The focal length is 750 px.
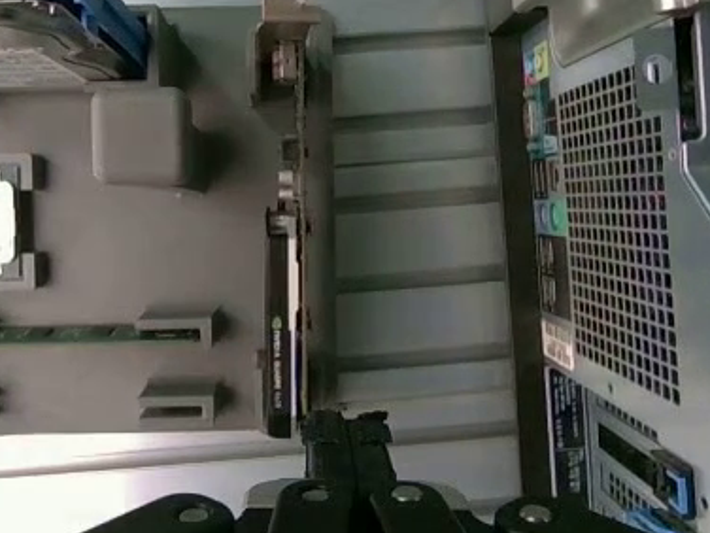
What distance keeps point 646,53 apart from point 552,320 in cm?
15.8

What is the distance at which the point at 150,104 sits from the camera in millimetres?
218

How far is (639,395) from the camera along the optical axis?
0.272 m

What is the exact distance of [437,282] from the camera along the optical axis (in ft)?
1.240

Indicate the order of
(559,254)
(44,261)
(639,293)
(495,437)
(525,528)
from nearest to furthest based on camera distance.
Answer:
(525,528)
(639,293)
(559,254)
(44,261)
(495,437)

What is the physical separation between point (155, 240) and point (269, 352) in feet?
0.338

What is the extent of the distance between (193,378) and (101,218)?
91 millimetres

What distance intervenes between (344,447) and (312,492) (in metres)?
0.032

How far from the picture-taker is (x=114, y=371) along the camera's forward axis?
1.190 feet

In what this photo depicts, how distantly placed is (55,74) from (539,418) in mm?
272

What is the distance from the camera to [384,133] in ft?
1.213

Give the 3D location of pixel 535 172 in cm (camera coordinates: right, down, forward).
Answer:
(8.5, -4.4, 35.5)

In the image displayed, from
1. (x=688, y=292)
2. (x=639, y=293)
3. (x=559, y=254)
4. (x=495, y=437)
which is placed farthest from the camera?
(x=495, y=437)

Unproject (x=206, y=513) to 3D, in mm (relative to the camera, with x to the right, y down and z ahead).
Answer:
(-20, 33, 102)

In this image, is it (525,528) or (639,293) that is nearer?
(525,528)

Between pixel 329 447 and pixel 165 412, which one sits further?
pixel 165 412

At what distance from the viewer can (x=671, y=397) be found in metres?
0.249

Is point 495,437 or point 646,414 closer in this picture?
point 646,414

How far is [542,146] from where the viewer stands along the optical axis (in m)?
0.340

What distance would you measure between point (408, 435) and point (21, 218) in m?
0.218

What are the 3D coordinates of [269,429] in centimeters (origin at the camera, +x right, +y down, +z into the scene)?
(-3.5, 6.5, 30.1)

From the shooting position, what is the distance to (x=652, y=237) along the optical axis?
0.249 metres

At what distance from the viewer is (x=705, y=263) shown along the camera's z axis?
220mm
